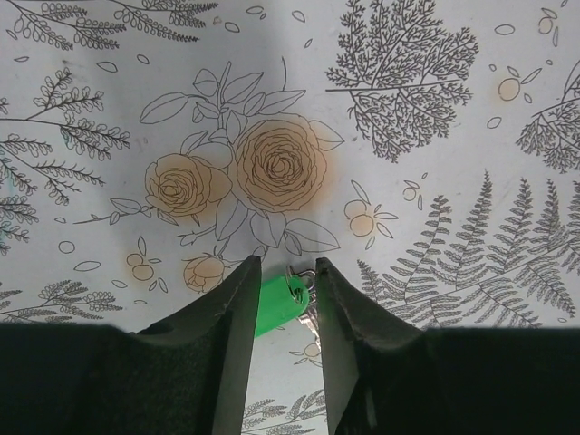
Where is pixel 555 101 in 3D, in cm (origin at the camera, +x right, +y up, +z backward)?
(11.0, 5.1, -14.5)

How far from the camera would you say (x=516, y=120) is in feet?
0.48

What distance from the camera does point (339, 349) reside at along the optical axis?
7.7cm

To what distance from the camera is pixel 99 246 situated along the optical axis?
0.15m

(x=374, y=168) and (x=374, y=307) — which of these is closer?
(x=374, y=307)

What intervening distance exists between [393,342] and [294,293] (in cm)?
9.1

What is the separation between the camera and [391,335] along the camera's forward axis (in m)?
0.07

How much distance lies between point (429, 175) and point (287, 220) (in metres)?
0.06

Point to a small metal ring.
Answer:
(299, 285)

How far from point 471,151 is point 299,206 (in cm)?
7.7

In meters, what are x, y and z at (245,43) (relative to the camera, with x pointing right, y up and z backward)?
(-0.017, 0.066, -0.129)

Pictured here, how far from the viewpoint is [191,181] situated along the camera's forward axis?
0.14 m

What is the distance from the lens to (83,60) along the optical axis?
126 mm

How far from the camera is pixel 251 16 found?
0.416 ft

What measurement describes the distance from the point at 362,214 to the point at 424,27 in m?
0.08

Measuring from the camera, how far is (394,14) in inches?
5.14

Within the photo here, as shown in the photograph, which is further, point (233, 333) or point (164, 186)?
point (164, 186)

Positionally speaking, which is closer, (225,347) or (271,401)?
(225,347)
